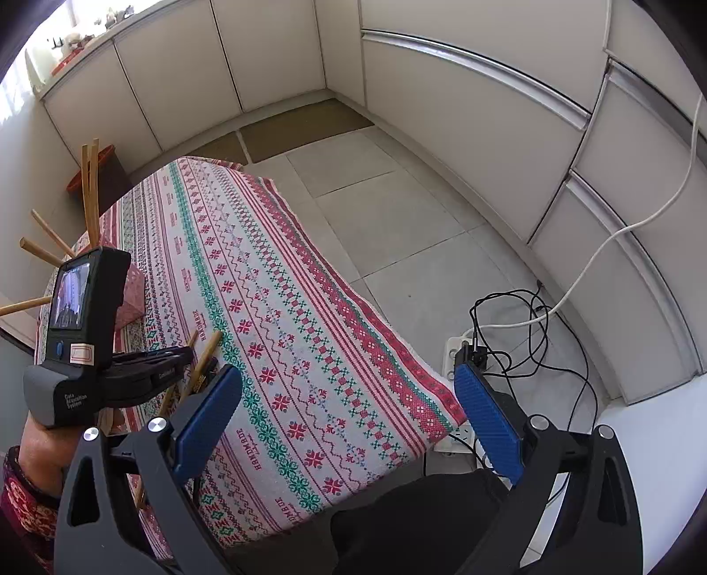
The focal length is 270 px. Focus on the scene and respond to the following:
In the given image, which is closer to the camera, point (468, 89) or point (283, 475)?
point (283, 475)

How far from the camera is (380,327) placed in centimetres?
27.0

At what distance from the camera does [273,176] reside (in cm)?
80.7

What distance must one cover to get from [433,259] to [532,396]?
1.223ft

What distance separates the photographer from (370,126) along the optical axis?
92.6cm

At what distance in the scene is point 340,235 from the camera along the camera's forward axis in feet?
2.144

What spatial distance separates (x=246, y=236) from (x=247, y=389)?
187 millimetres

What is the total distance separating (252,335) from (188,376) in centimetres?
8.5

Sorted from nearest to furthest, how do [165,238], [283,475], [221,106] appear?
[283,475] < [165,238] < [221,106]

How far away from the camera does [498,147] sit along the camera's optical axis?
436 millimetres

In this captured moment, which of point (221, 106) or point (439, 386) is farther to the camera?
point (221, 106)

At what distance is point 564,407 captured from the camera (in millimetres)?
394

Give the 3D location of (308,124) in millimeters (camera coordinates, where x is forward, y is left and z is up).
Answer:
(976, 170, 703)

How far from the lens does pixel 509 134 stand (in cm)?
38.8

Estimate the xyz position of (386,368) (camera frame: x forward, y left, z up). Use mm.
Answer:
(234, -33, -68)

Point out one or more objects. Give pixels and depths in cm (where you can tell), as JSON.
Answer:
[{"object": "cabinet fronts", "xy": [486, 88], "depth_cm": 36.6}, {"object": "bench", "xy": [309, 310], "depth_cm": 26.1}, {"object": "window", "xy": [26, 53]}]

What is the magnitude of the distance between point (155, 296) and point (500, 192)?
0.657 metres

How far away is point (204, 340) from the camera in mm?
258
